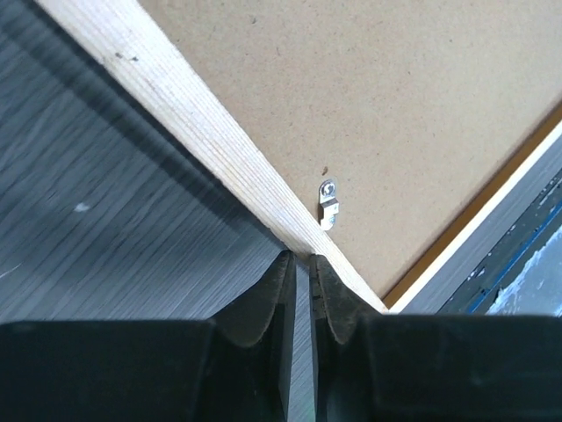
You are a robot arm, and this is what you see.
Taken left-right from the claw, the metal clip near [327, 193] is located 0.011 meters right.
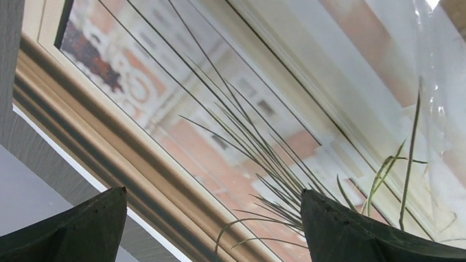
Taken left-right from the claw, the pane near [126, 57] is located 0.051 meters left.
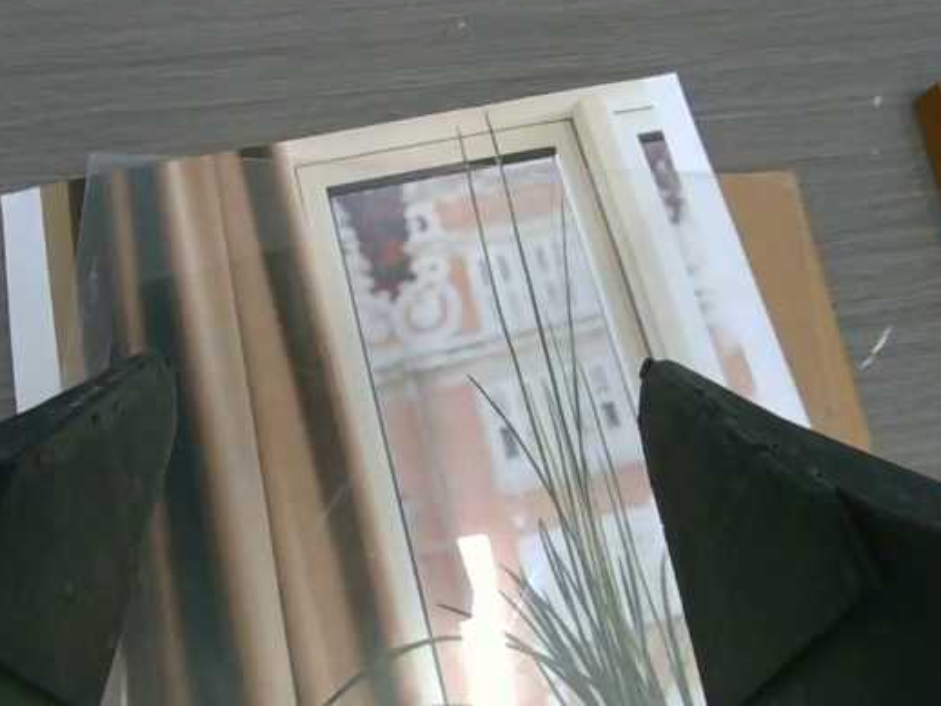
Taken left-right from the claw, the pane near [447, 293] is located 0.015 meters right.
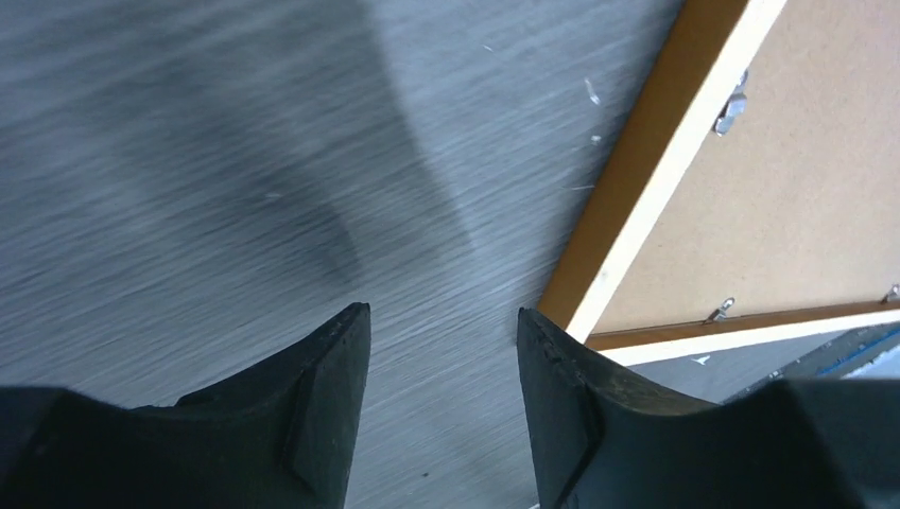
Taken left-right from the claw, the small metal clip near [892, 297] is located 0.345 meters right.
